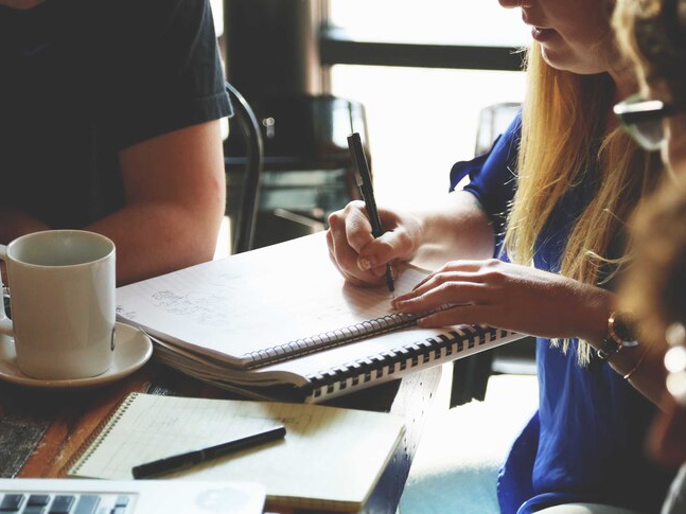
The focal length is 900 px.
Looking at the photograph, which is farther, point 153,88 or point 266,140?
point 266,140

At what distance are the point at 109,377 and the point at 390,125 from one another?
8.11ft

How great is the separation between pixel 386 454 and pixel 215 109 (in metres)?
0.75

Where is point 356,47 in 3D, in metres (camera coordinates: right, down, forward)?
(0.05, -0.71, 3.02)

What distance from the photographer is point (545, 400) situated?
1245 mm

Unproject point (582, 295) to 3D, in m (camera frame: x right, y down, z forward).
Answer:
(0.27, 0.04, 1.01)

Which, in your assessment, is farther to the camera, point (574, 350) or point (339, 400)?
point (574, 350)

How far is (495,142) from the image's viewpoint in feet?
4.80

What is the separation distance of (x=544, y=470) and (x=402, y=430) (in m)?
0.41

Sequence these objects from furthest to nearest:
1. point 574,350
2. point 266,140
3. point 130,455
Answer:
point 266,140
point 574,350
point 130,455

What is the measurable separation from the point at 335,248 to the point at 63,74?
530 millimetres

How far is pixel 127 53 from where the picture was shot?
4.49ft

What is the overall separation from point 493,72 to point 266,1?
2.58ft

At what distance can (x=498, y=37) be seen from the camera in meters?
2.93

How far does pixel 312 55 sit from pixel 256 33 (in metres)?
0.20

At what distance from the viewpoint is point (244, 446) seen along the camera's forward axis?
32.0 inches

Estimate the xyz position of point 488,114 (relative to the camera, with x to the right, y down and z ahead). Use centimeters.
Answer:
(38, -37, 233)

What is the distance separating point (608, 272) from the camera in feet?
3.73

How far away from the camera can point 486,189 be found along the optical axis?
1434 millimetres

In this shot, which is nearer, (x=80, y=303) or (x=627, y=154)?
(x=80, y=303)

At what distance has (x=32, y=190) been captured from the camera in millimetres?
1413

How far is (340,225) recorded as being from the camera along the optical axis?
1.18 metres

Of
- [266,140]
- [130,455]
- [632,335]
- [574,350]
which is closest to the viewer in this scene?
[130,455]
